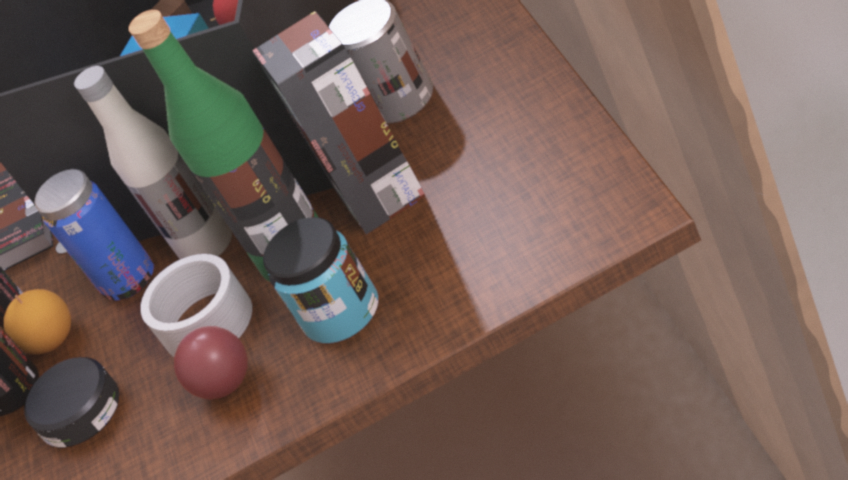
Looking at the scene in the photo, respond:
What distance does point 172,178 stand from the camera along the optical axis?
4.941 ft

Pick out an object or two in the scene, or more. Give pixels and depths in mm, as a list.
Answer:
- jar [94, 234]: 1519 mm

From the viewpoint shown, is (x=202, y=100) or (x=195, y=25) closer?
(x=202, y=100)

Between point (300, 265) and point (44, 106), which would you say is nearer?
point (300, 265)

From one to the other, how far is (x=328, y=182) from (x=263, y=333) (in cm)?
18.4

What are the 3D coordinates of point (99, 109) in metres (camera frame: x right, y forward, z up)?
(-0.298, 1.452, 0.120)

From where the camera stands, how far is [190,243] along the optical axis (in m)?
1.555

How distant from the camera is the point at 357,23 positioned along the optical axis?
1558 millimetres

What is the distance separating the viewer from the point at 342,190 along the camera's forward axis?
1.471 meters

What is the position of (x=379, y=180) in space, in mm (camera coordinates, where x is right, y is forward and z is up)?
(-42, 1483, 56)

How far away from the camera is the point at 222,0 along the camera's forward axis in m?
1.762

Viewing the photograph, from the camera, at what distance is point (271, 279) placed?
1.398 meters

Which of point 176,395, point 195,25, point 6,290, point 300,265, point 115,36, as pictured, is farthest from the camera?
point 115,36

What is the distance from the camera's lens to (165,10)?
1852mm

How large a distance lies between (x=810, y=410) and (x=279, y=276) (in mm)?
626

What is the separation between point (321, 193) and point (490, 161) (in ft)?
0.592

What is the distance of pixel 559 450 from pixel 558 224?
0.945m

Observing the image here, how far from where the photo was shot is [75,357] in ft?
5.093
